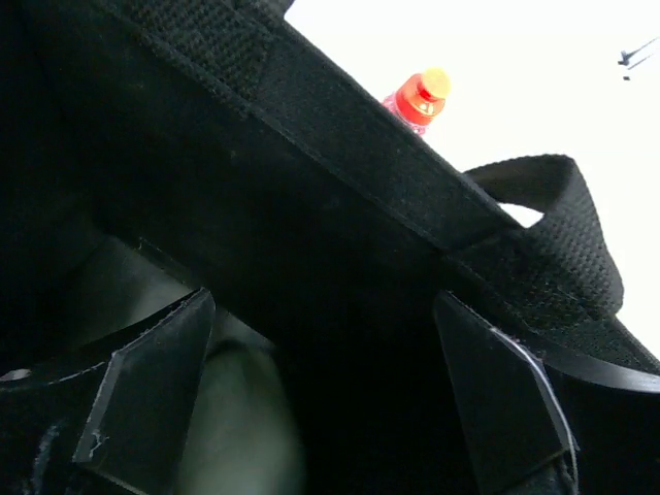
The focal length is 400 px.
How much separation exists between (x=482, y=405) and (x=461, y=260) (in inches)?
1.62

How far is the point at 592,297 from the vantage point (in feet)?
0.337

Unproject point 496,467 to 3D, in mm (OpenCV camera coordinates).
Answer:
(42, 54, 100)

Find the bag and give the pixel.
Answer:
(340, 175)

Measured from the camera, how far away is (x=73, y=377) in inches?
2.80

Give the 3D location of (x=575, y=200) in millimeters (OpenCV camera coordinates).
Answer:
(63, -13, 102)

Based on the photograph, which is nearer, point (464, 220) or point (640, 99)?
point (464, 220)

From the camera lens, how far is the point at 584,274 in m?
0.100

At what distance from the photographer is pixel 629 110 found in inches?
25.20

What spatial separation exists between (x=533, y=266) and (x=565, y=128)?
0.580 meters

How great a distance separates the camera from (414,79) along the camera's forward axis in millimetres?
241

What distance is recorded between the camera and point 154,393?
100 mm

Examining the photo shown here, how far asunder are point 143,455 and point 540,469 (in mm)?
88

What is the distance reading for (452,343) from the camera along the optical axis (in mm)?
132

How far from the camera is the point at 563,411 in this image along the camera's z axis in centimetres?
7.2

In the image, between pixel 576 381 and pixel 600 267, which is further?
pixel 600 267

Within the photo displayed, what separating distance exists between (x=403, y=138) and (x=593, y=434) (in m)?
0.073

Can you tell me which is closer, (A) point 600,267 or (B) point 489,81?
(A) point 600,267
